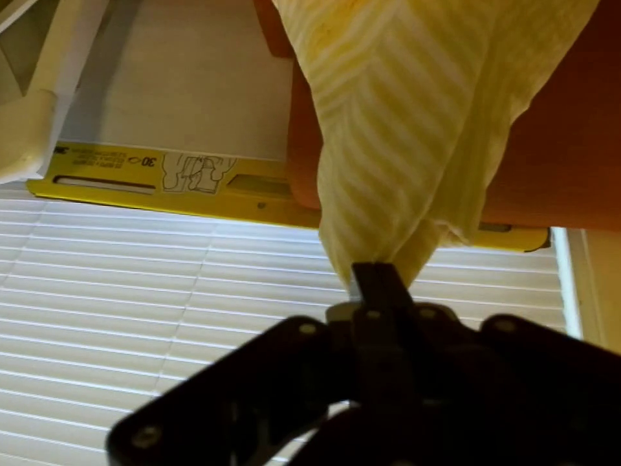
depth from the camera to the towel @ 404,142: 0.17 m
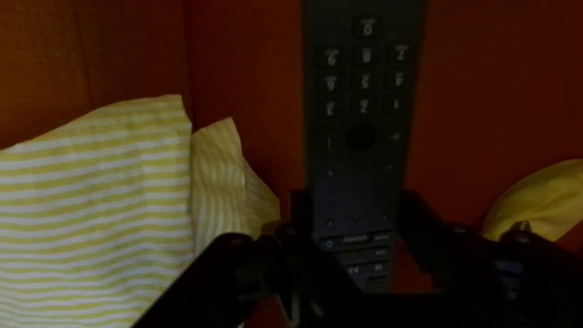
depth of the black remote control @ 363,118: 0.14 m
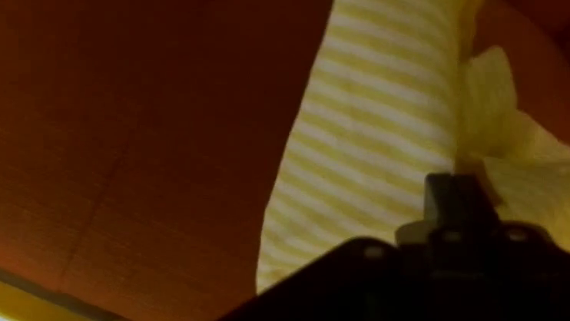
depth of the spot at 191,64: 0.39 m
